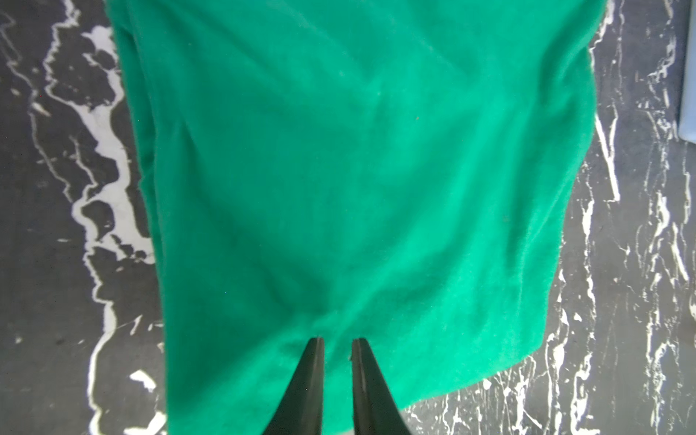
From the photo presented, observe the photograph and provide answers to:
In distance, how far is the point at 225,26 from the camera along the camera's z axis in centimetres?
9.8

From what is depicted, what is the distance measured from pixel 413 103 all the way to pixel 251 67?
0.074 meters

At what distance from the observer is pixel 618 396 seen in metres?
0.241

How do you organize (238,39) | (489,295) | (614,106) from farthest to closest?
(614,106)
(489,295)
(238,39)

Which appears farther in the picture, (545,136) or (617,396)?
(617,396)

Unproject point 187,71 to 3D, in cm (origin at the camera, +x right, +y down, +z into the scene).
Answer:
(-6.6, -5.7, 9.8)

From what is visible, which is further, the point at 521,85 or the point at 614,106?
the point at 614,106

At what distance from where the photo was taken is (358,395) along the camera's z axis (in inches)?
2.99

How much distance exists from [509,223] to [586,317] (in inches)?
5.90

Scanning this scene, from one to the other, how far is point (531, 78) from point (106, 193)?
22.1cm

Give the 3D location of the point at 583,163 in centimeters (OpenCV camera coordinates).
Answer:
(18.5, -4.0, 19.7)

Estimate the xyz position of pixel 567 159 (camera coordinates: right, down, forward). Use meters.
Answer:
(0.142, -0.036, 0.162)

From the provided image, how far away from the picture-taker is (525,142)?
0.144 meters

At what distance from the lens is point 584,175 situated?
199 mm

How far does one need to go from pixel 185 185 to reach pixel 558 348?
282mm

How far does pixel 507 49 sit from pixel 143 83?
179 millimetres

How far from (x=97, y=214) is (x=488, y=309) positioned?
0.198 m

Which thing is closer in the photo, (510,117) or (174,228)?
(174,228)

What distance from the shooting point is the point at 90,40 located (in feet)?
0.292

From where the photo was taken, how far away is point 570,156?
0.534 feet

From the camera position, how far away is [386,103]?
0.373ft

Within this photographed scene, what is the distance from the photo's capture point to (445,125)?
0.122 metres

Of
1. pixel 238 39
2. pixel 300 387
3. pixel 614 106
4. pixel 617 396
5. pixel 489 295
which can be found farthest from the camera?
pixel 617 396
